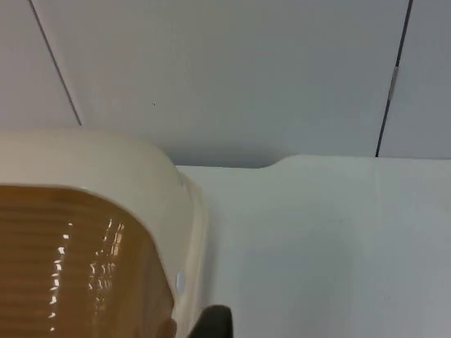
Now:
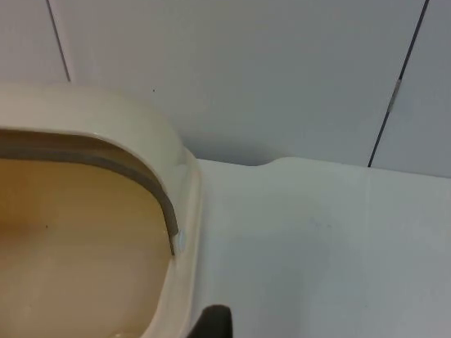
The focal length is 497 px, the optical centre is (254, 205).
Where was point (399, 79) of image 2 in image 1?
[396, 66]
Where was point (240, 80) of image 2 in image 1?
[237, 85]
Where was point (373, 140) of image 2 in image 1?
[377, 130]
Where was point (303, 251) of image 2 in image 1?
[316, 249]
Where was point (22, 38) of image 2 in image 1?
[21, 68]
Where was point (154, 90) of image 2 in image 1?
[154, 104]
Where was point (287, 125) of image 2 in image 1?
[289, 124]
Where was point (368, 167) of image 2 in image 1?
[376, 157]
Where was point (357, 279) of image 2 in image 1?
[373, 271]
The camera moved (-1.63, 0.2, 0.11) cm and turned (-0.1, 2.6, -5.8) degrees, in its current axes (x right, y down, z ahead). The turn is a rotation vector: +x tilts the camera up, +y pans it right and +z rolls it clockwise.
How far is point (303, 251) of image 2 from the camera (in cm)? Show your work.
Same point in image 1: (316, 249)
Lens distortion: small
With the camera's turn undone = (316, 249) rotated by (0.1, -2.6, 5.8) degrees = (289, 253)
Disparity in x = 289 − 303 = -14 px
Pixels from centre = 289 − 254 = 35 px
Depth = (focal length × move right − pixels from centre × move ahead) ÷ disparity = (497 × (-1.63) − 35 × 0.11) ÷ (-14) = (-810.11 − 3.85) ÷ (-14) = -813.96 ÷ (-14) = 58.1 cm
